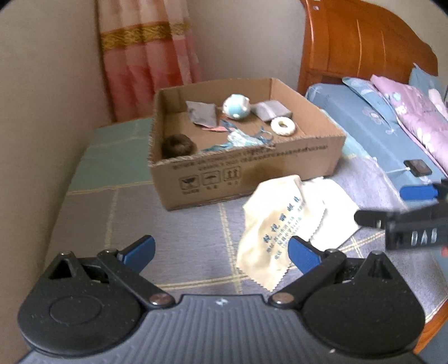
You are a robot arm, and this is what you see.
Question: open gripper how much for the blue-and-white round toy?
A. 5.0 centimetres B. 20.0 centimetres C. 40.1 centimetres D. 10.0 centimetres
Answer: A

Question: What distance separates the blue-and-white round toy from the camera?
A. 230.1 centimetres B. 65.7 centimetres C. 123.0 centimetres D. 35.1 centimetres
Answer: D

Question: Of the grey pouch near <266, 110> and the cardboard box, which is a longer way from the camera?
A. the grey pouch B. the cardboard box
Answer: A

